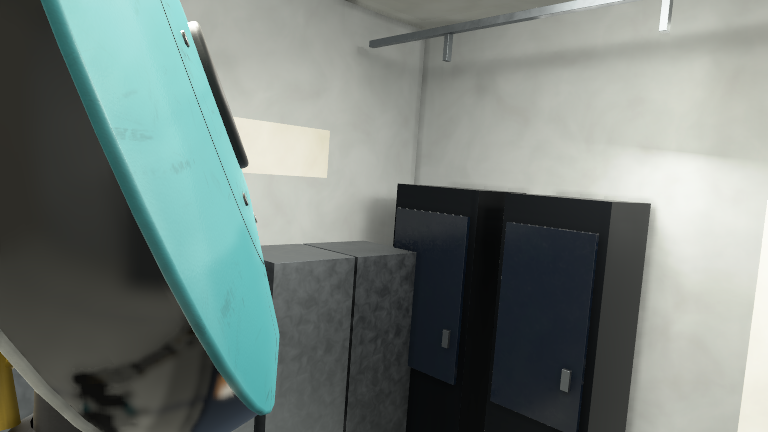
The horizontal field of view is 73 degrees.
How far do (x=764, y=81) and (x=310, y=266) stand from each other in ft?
7.42

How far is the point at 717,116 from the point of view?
2475 millimetres

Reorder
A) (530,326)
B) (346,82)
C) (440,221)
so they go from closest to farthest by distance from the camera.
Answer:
(530,326)
(440,221)
(346,82)

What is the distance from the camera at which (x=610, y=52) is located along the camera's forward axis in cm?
283.2

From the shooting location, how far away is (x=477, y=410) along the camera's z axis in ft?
9.98

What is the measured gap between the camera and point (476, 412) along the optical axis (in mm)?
3036

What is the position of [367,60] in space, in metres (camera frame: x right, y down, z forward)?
(-0.109, -1.023, 3.411)

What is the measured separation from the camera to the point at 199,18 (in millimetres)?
2605

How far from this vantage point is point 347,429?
285.6 cm

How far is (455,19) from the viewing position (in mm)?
3450

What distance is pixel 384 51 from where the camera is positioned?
3.51m

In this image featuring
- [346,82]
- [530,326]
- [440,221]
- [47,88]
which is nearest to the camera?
[47,88]

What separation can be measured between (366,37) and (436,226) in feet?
4.44

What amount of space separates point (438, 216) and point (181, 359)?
9.472 ft

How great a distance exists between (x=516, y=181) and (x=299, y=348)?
1667mm

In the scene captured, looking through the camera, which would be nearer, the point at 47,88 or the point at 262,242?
the point at 47,88

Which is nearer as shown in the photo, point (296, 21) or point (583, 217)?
point (583, 217)

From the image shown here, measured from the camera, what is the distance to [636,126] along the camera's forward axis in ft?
8.98

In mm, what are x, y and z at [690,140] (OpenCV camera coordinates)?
(1511, -372, 2556)

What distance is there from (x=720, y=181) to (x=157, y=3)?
2863 mm

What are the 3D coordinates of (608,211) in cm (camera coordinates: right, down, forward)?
(100.7, -2.0, 232.7)

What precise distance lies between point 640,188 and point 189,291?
2963mm
